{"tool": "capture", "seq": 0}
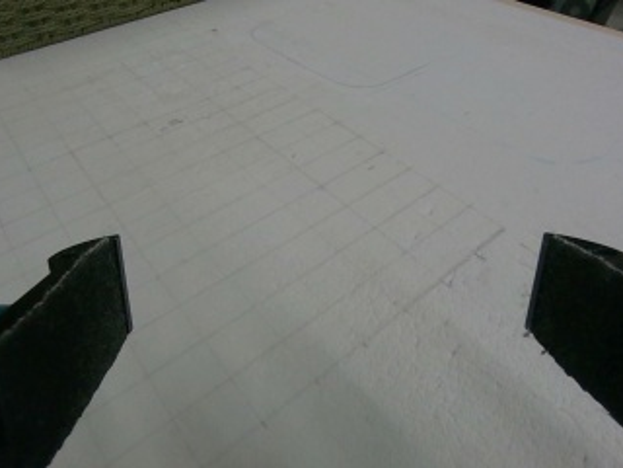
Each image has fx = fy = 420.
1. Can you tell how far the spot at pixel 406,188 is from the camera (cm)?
From the viewpoint of this photo, the spot at pixel 406,188 is 22.7 centimetres away.
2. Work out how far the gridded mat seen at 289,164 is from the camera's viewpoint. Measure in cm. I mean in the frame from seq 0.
The gridded mat seen at 289,164 appears at a camera distance of 23.8 centimetres.
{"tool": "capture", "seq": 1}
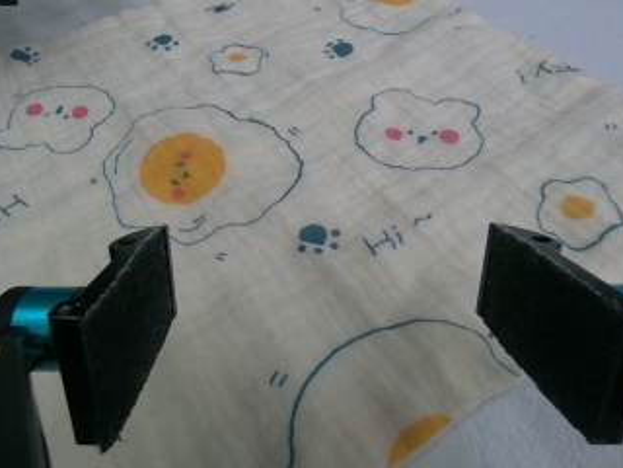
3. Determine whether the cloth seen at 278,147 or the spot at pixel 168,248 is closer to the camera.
The nearer to the camera, of the cloth seen at 278,147 and the spot at pixel 168,248, is the spot at pixel 168,248.
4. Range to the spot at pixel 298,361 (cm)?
Measured from the camera, the spot at pixel 298,361 is 13.0 centimetres away.
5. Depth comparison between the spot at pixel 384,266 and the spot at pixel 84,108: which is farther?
Between the spot at pixel 384,266 and the spot at pixel 84,108, the greater distance from the camera belongs to the spot at pixel 84,108.
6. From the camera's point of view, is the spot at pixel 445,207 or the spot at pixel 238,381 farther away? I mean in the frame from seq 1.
Ranking the spot at pixel 238,381 and the spot at pixel 445,207 by depth, the farther comes out as the spot at pixel 445,207.
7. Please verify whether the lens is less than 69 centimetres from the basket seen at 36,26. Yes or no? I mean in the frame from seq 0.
Yes
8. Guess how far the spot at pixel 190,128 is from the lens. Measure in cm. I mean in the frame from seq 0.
As far as I can tell, the spot at pixel 190,128 is 26.2 centimetres from the camera.
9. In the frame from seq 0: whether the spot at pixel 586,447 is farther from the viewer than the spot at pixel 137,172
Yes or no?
No
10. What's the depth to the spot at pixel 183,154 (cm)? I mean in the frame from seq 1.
The picture puts the spot at pixel 183,154 at a depth of 18.2 centimetres.
